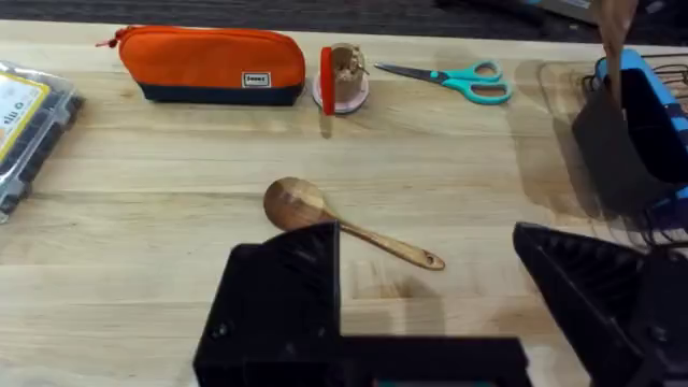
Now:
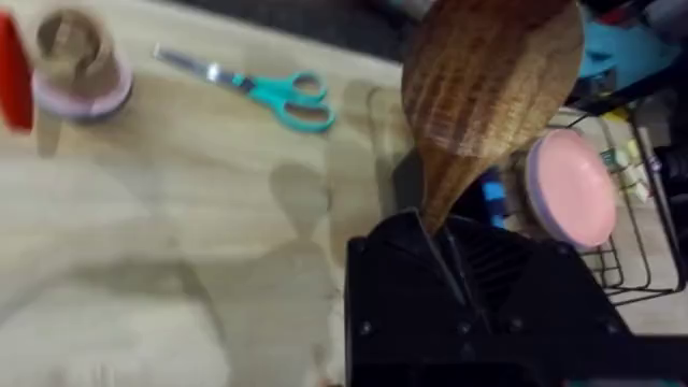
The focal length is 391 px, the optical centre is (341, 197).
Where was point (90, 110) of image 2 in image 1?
[348, 105]
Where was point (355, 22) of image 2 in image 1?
[495, 28]
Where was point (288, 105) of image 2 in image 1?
[473, 87]
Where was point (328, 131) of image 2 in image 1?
[508, 102]
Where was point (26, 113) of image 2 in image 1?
[334, 102]
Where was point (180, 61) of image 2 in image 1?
[393, 68]
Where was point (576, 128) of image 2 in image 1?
out of view
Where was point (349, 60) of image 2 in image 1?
[517, 45]
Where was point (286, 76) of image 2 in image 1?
[468, 67]
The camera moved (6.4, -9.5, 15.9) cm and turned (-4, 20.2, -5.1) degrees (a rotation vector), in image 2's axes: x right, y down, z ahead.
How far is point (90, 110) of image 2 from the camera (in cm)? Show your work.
In image 1: (348, 105)
Lens distortion: small
With the camera's turn undone = (348, 105) rotated by (4, -20.2, 5.1) degrees = (214, 64)
Shift in x = 214 − 90 = 124 px
Pixels from centre = 214 − 341 = -127 px
Depth = (focal length × move right − pixels from centre × move ahead) / shift = (391 × 6.4 − (-127) × 15.9) / 124 = (2502.4 − (-2019.3)) / 124 = 4521.7 / 124 = 36.5 cm
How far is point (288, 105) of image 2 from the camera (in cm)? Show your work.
In image 1: (473, 87)
Lens distortion: small
With the camera's turn undone = (473, 87) rotated by (4, -20.2, 5.1) degrees = (342, 70)
Shift in x = 342 − 288 = 54 px
Pixels from centre = 342 − 341 = 1 px
Depth = (focal length × move right − pixels from centre × move ahead) / shift = (391 × 6.4 − 1 × 15.9) / 54 = (2502.4 − 15.9) / 54 = 2486.5 / 54 = 46.0 cm
